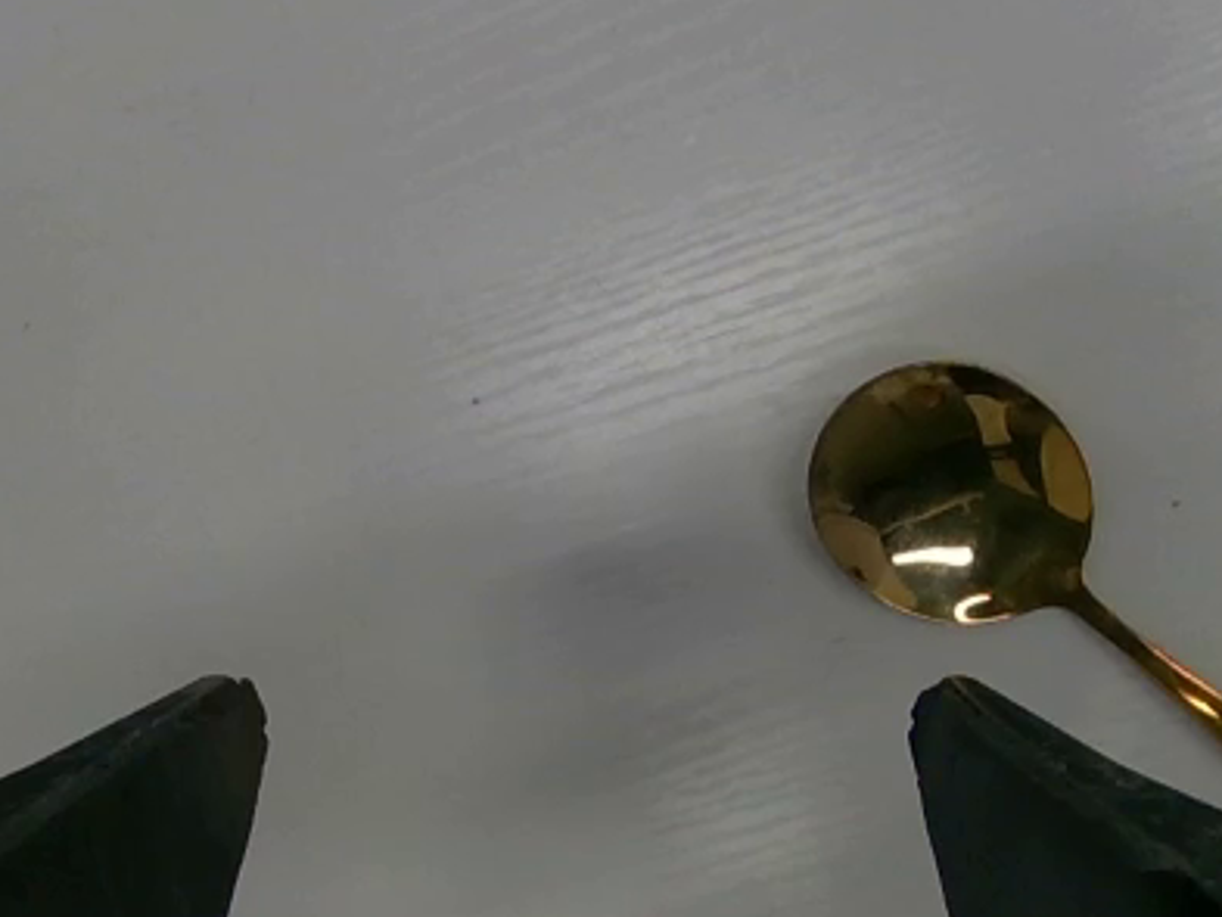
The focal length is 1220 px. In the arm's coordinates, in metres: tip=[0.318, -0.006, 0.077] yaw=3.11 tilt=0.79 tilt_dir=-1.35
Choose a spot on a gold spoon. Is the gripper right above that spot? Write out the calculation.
Gold spoon: pixel (953, 508)
Where the gripper would land: (684, 605)
Offset right in the image ≈ 0.043 m
Offset up in the image ≈ 0.019 m
Image right, in the arm's axes = (cos(yaw), sin(yaw)) = (cos(3.11), sin(3.11)) = (-1.000, 0.032)
Image up, in the arm's axes = (-sin(yaw), cos(yaw)) = (-0.032, -1.000)
Move = offset right * image right + offset up * image up = 0.043 * (-1.000, 0.032) + 0.019 * (-0.032, -1.000) = (-0.044, -0.018) m
Goal = tip + move = (0.318, -0.006) + (-0.044, -0.018) = (0.274, -0.024) m
Distance to move = sqrt((-0.044)^2 + (-0.018)^2) = 0.048 m
Lined up (within 0.02 m)? 0.048 >= 0.02, so no
